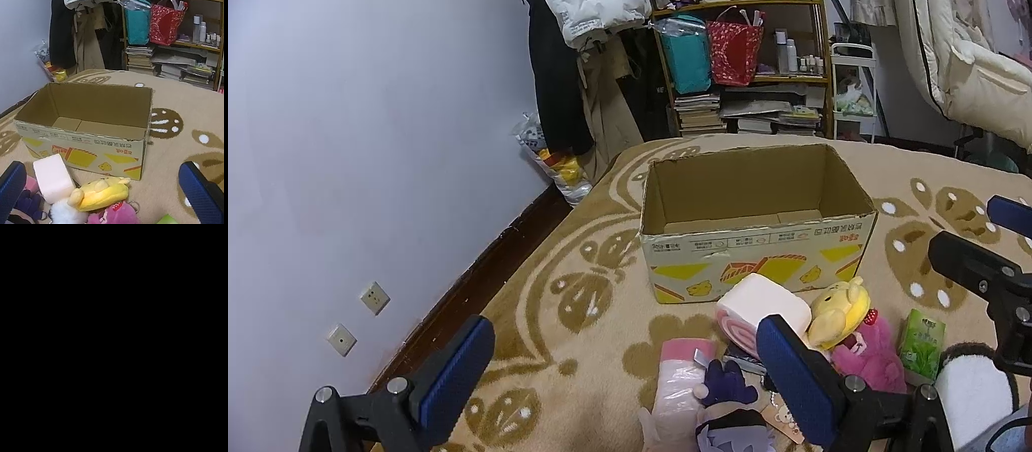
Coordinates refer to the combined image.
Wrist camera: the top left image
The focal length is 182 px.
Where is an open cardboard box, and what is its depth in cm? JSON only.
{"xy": [85, 139], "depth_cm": 27.8}
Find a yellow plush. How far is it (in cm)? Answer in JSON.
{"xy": [100, 193], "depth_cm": 22.8}
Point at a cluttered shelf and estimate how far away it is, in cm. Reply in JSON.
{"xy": [174, 33], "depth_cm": 100.8}
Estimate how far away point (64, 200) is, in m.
0.245
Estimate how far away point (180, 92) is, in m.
0.549
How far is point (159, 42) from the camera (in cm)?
107.1
